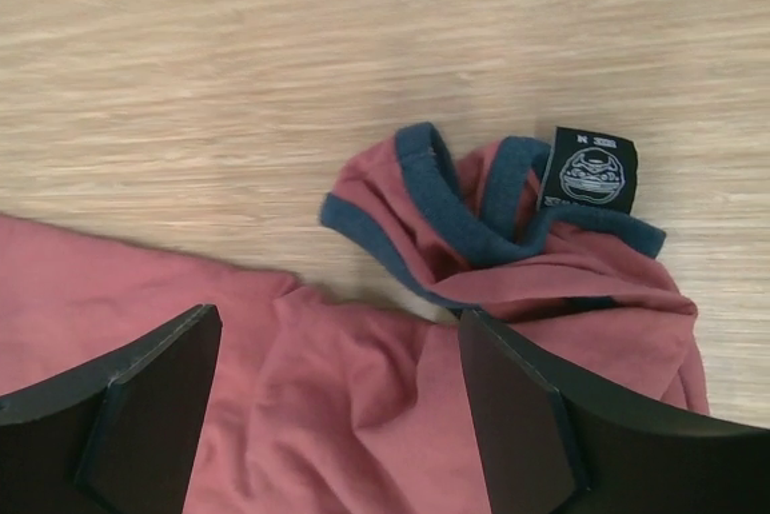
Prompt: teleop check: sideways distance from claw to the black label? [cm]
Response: right: 10.8 cm

